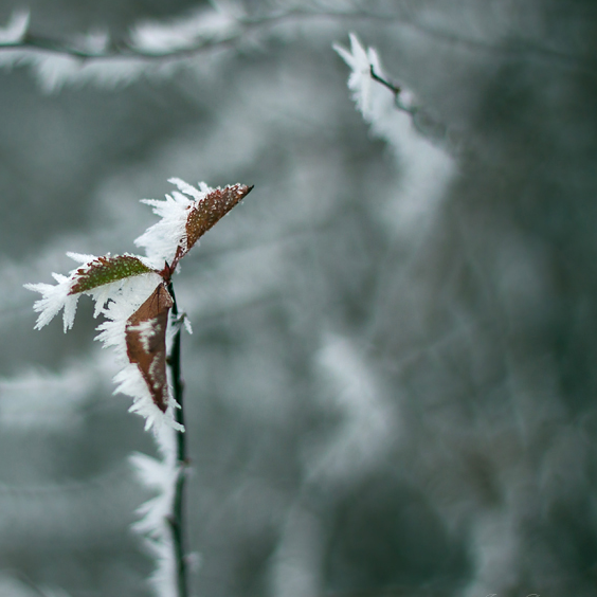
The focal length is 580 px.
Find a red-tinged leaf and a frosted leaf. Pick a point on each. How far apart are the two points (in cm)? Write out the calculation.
Red-tinged leaf: at (150, 343), depth ≈ 14.3 cm
Frosted leaf: at (85, 285), depth ≈ 14.7 cm
Gap across the image ≈ 2.3 cm
Depth gap = 14.7 - 14.3 = 0.4 cm
Distance = sqrt(gap across the image^2 + depth gap^2) = sqrt(2.3^2 + 0.4^2) = 2.3 cm
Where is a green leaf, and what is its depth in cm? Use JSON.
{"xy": [107, 271], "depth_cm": 14.9}
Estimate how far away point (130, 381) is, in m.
0.150
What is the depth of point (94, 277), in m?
0.148
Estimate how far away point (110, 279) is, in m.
0.149
